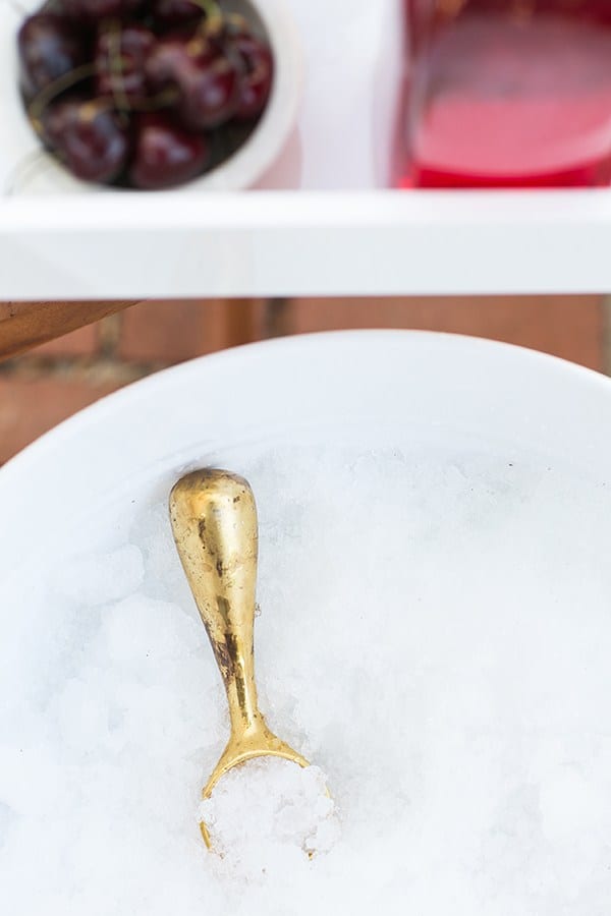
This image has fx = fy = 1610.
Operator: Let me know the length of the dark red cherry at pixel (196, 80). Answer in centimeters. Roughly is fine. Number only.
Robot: 3
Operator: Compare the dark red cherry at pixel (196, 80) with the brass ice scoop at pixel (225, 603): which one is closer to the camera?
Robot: dark red cherry
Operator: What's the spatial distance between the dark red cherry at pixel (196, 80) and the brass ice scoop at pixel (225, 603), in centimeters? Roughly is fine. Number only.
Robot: 21
